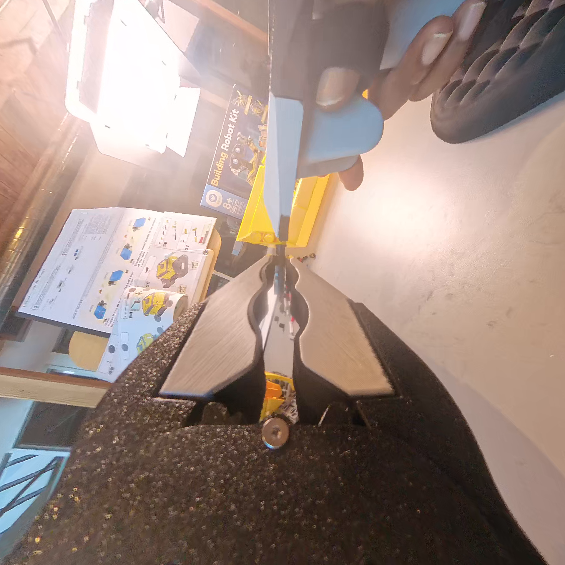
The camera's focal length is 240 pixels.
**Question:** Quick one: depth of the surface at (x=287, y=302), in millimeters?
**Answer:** 420 mm

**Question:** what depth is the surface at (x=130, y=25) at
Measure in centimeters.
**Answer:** 47.7 cm

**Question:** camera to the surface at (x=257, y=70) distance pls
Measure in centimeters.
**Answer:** 66.5 cm

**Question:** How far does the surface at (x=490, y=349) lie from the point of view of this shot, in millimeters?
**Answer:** 125 mm

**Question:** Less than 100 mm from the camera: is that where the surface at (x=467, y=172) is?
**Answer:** no

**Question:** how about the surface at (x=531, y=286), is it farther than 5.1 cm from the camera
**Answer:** yes

